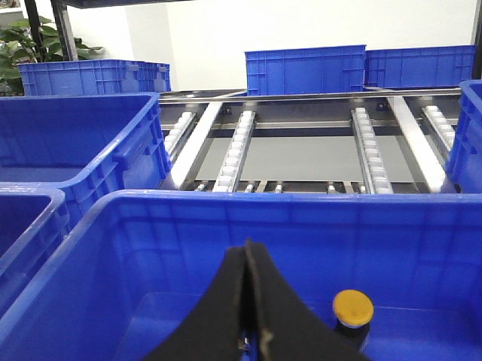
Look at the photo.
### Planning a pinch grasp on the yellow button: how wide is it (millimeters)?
About 38 mm

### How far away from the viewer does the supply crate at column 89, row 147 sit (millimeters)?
About 798 mm

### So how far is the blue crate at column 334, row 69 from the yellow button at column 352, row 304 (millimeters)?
About 1153 mm

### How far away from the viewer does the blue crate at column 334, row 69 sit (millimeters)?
About 1375 mm

